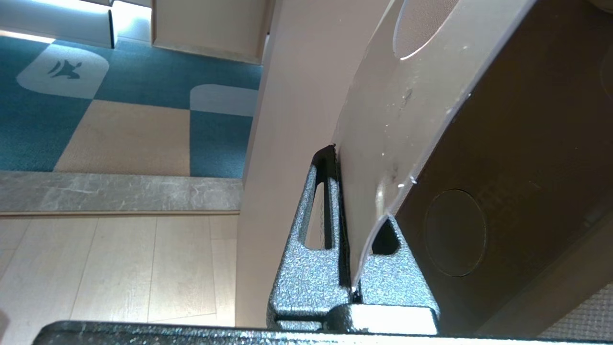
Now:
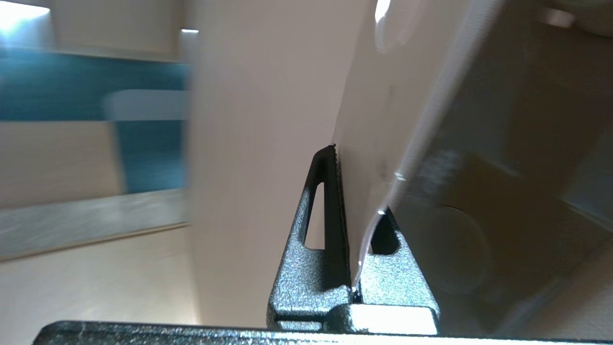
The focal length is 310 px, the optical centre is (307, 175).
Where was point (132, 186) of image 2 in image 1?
[200, 170]
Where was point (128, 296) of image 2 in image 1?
[180, 267]
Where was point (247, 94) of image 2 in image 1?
[307, 90]
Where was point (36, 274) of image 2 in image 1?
[112, 232]
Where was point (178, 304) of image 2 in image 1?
[221, 285]
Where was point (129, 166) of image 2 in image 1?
[199, 152]
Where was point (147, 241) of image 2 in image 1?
[204, 221]
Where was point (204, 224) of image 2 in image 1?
[254, 213]
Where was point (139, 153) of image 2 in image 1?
[210, 142]
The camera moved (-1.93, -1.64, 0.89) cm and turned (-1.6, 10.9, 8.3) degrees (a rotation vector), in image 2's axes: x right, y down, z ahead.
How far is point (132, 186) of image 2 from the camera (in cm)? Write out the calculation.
Same point in image 1: (200, 170)
Lens distortion: small
With the camera's turn undone = (200, 170) rotated by (1.6, -10.9, -8.3) degrees = (128, 182)
Disparity in x = 128 − 132 = -4 px, too small to triangulate
Depth ≈ 139.4 cm
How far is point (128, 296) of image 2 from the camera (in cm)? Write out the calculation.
Same point in image 1: (180, 267)
Lens distortion: small
With the camera's turn undone = (180, 267) rotated by (1.6, -10.9, -8.3) degrees = (122, 290)
Disparity in x = 122 − 128 = -6 px, too small to triangulate
Depth ≈ 97.9 cm
